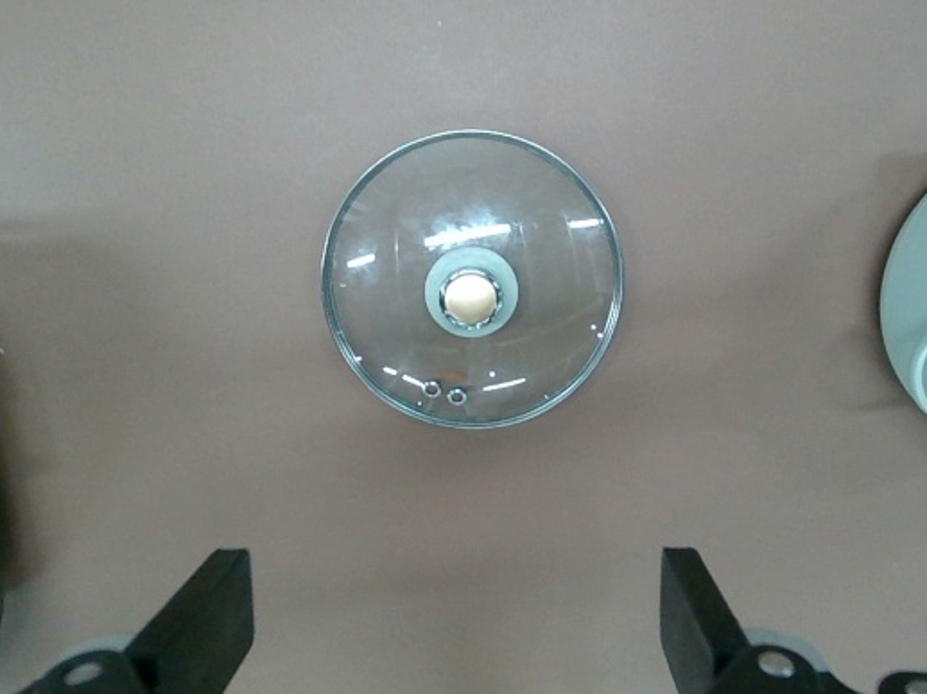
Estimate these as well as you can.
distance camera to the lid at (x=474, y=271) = 52.8 cm.
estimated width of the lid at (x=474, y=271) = 23.6 cm.
